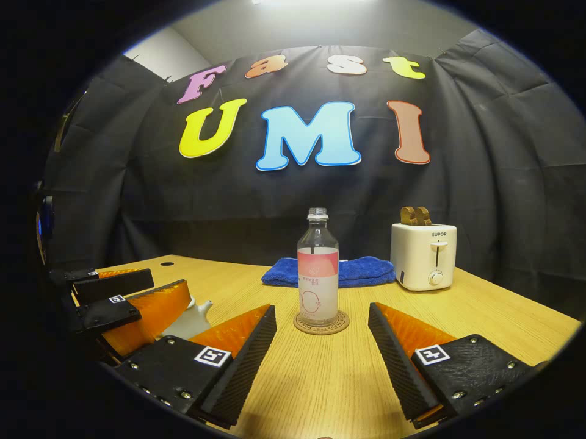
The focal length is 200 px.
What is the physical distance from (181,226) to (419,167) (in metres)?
0.875

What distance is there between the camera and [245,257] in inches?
24.56

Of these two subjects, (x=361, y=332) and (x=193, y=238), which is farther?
(x=193, y=238)

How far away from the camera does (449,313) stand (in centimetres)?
18.4

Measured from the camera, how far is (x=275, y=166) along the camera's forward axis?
57.6 cm

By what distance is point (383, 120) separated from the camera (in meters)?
0.490

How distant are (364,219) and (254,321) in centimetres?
46.8

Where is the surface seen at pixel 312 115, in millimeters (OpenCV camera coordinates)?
(51, -385, 548)

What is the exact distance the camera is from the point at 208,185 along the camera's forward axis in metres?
0.648

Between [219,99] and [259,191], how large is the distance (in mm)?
559

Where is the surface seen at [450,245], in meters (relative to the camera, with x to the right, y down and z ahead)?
(0.274, 0.051, 0.255)

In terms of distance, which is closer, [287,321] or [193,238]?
[287,321]

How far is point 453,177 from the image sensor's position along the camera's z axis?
0.435m

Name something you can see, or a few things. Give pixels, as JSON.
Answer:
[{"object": "bench", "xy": [320, 390]}]

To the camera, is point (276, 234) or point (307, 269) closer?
point (307, 269)

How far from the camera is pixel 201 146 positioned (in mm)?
654

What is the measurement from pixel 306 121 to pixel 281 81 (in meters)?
0.285

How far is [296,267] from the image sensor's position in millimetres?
455
